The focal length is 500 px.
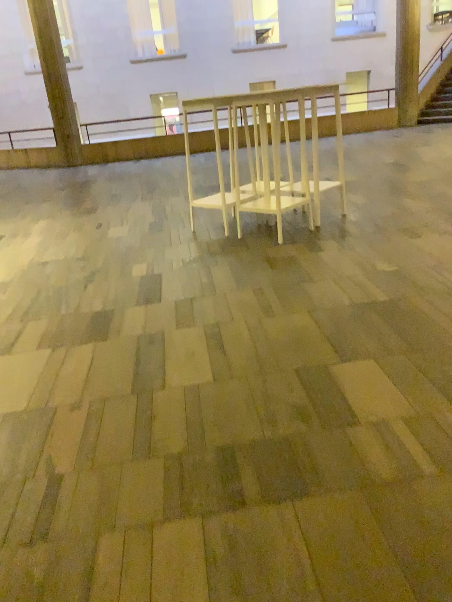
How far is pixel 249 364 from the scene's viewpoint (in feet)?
7.72

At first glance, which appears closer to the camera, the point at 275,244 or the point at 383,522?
the point at 383,522

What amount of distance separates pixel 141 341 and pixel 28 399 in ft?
2.15

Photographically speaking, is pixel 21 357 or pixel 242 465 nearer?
pixel 242 465

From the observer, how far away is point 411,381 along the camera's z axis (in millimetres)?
2084

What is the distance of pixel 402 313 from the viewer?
269cm

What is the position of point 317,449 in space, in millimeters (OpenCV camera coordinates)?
(328, 547, 1761)

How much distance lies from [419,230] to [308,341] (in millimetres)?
2091

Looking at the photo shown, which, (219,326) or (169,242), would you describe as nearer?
(219,326)

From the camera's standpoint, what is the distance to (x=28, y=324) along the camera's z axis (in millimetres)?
3086

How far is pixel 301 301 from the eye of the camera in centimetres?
297

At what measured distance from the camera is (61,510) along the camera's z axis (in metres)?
1.60

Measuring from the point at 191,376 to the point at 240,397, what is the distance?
0.30 m

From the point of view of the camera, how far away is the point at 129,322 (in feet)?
9.68

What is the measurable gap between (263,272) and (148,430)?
177 cm

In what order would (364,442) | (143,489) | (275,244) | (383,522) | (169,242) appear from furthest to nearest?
(169,242), (275,244), (364,442), (143,489), (383,522)

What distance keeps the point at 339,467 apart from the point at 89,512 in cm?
82

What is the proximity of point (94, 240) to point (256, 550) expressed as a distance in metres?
3.84

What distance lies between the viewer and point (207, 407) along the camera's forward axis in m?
2.06

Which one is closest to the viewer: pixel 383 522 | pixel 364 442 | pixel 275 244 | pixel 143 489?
pixel 383 522

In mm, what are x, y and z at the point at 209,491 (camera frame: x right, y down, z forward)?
(-50, 643, 1626)

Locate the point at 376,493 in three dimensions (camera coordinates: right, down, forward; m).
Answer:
(0.47, 0.62, 1.54)

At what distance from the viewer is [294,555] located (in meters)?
1.36
